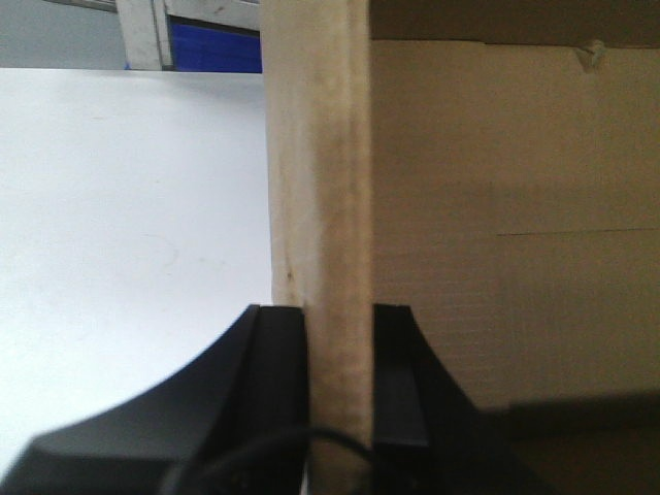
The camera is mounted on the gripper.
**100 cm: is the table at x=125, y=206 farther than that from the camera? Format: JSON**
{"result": false}

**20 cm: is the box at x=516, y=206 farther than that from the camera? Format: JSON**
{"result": true}

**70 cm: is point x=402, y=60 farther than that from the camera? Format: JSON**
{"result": false}

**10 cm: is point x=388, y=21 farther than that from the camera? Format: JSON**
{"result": true}

